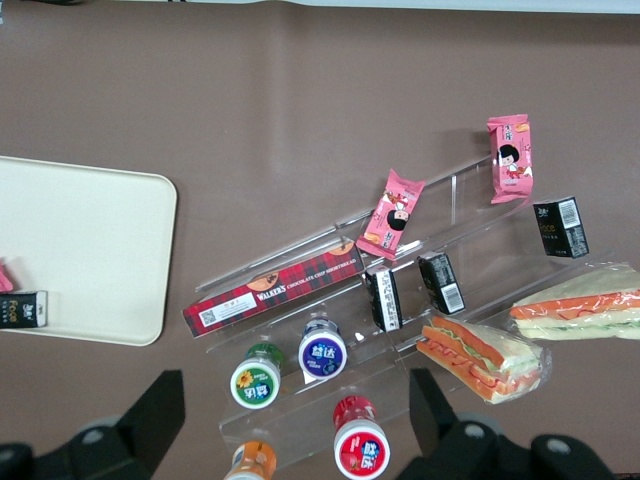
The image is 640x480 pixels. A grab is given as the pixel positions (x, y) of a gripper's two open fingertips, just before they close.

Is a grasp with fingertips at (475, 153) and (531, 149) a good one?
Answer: Yes

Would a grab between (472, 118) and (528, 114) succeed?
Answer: No

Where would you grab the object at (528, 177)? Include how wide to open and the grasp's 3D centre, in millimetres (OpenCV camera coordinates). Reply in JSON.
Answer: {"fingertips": [[476, 176], [535, 178]], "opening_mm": 89, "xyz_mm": [270, -94, 570]}

